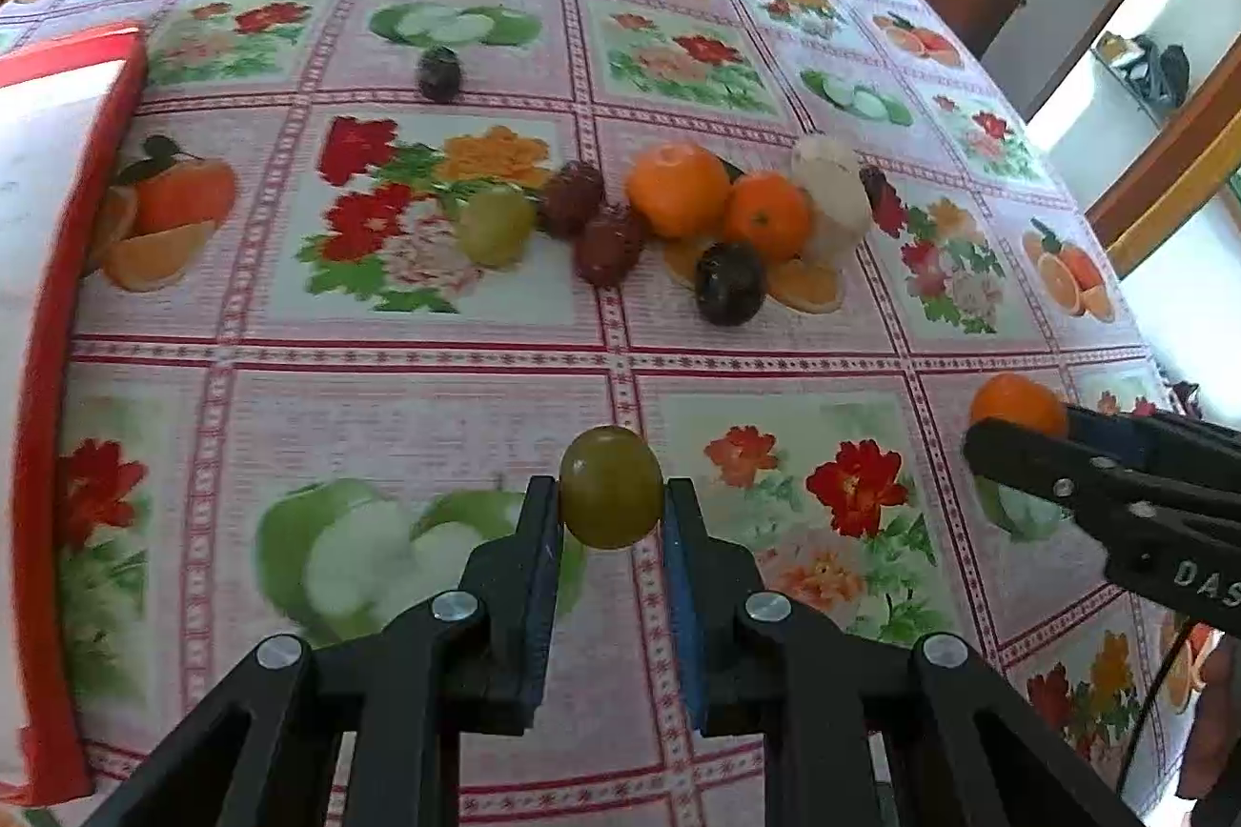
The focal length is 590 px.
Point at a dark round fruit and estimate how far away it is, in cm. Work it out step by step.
Position in the image: (731, 272)
Opposite edges: (731, 243), (731, 325)
Apparent size = 325 - 243 = 82 px
Physical size: about 2.7 cm
Depth = focal length * physical size / apparent size = 590 * 2.7 / 82 = 19.4 cm
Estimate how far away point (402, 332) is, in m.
0.17
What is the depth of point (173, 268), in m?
0.15
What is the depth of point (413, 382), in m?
0.16
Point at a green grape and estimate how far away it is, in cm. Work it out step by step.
Position in the image: (498, 215)
Opposite edges: (481, 264), (506, 187)
Apparent size = sqrt((506 - 481)^2 + (264 - 187)^2) = 81 px
Physical size: about 2.6 cm
Depth = focal length * physical size / apparent size = 590 * 2.6 / 81 = 18.9 cm
